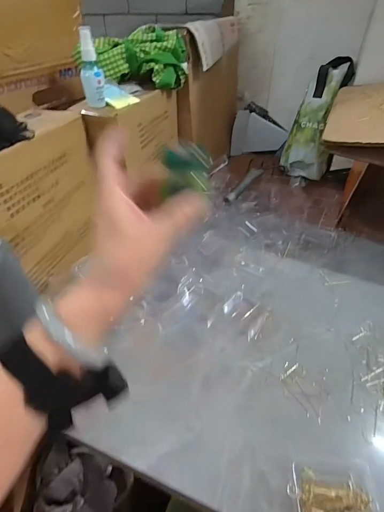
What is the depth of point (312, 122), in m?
0.82
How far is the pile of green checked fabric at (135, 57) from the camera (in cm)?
65.4
